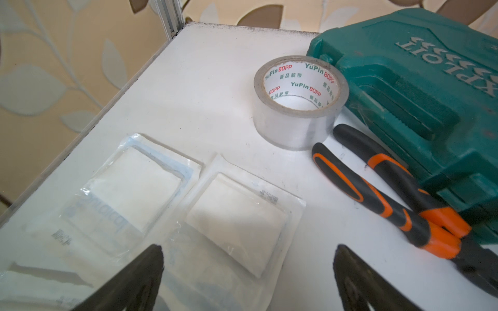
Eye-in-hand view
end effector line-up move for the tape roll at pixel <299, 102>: Right: 67 mm and up: 42 mm
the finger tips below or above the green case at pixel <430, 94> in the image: Below
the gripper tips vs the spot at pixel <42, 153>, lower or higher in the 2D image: Lower
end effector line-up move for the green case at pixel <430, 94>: Right: 164 mm and up: 63 mm
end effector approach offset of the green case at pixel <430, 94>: 100 mm
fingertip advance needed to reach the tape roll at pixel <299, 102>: 171 mm
